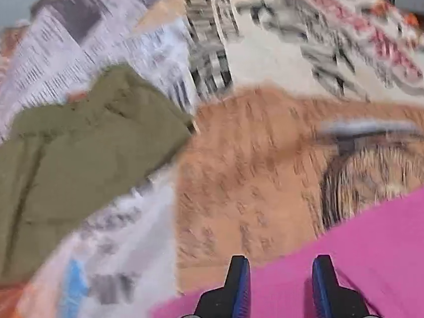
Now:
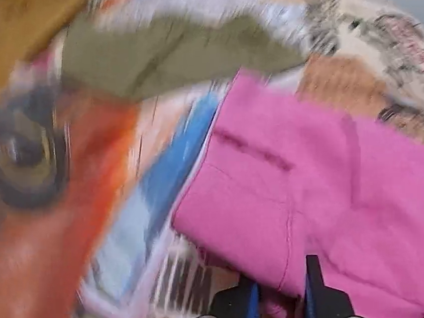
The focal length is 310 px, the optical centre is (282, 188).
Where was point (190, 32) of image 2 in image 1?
[47, 136]
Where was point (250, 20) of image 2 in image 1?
[116, 77]
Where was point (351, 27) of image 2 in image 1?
[254, 18]
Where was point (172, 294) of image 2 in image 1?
out of view
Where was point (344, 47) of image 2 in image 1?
[242, 72]
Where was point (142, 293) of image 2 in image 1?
out of view
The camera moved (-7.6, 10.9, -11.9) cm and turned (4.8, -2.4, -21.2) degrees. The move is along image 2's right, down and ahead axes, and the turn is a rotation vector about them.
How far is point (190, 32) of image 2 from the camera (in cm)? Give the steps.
Match in image 1: (47, 136)
Lens distortion: too large to triangulate
Depth ≈ 41.4 cm
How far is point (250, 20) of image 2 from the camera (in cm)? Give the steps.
Match in image 1: (116, 77)
Lens distortion: too large to triangulate
Depth ≈ 43.6 cm
